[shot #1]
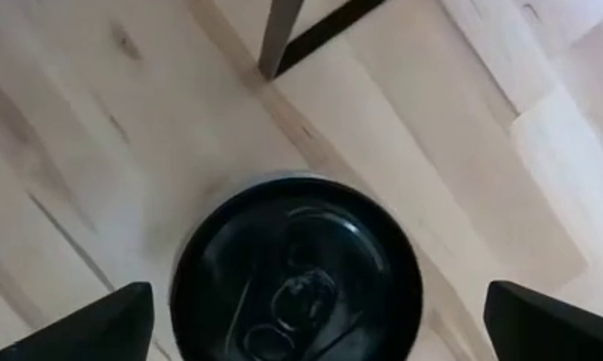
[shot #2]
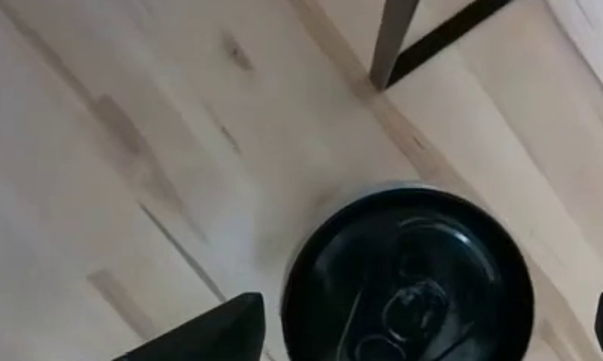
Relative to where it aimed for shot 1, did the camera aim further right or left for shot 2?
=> left
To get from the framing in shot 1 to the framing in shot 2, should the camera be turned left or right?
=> left
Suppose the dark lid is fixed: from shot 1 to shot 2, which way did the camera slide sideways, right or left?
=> left
